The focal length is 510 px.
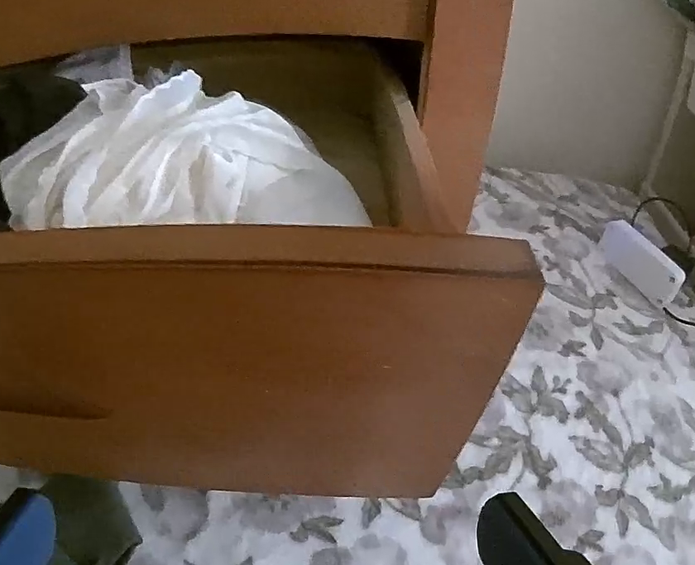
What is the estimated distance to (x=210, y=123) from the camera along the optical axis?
0.771 ft

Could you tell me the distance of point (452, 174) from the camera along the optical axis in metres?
0.331

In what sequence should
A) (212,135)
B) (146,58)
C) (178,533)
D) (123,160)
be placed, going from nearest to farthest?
(123,160) → (212,135) → (178,533) → (146,58)

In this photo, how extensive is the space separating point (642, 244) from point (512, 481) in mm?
342

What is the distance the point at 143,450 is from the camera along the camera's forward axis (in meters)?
0.197

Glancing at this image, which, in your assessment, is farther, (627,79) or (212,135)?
(627,79)

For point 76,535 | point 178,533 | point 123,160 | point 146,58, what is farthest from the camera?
point 146,58

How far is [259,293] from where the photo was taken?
136 mm

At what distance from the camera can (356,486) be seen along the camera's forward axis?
219mm

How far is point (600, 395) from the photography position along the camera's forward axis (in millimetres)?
433

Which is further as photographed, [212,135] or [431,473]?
[212,135]

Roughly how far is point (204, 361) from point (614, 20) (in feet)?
2.334

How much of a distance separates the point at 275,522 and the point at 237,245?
266 millimetres

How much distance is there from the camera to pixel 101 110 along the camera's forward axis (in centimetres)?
23.6

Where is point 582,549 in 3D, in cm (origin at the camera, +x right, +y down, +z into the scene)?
(19.2, 19.6, 32.5)

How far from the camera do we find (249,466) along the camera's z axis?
205 millimetres

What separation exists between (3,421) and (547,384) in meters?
0.425

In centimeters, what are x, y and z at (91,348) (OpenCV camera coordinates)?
(-8.3, 2.1, 15.0)

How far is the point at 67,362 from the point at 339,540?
24.6 centimetres

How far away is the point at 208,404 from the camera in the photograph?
17.2 cm

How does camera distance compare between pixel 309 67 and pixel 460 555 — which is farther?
pixel 309 67

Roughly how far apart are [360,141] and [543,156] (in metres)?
0.454

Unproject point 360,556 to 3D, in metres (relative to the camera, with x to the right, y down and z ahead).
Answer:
(0.015, 0.187, 0.316)
